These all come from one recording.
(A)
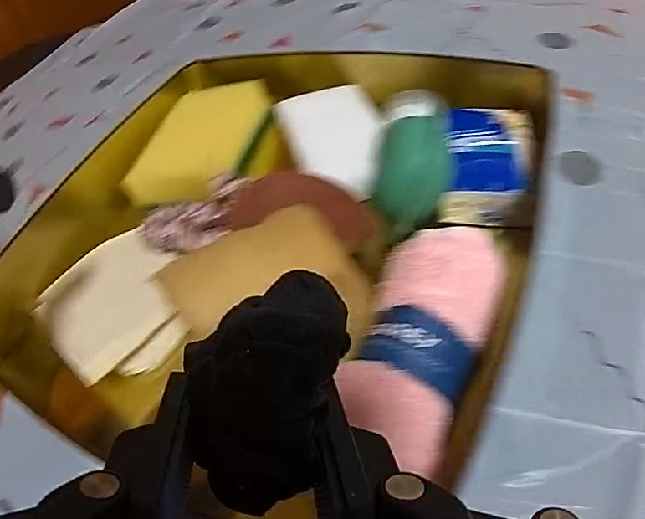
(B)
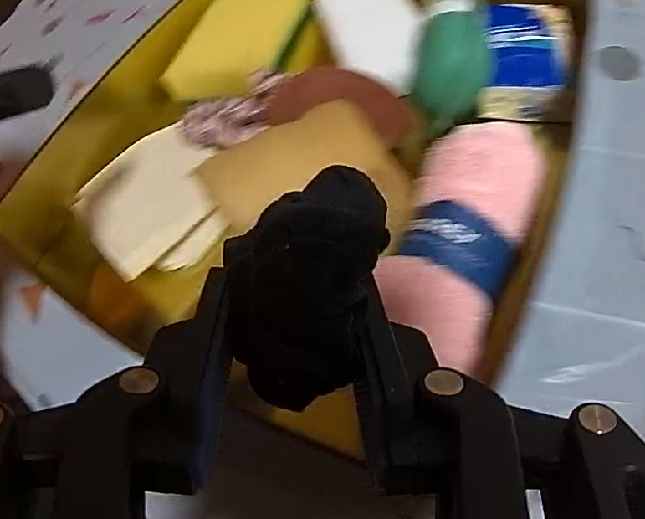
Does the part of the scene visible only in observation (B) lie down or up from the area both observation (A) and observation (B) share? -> down
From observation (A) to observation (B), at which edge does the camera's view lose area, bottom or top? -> top
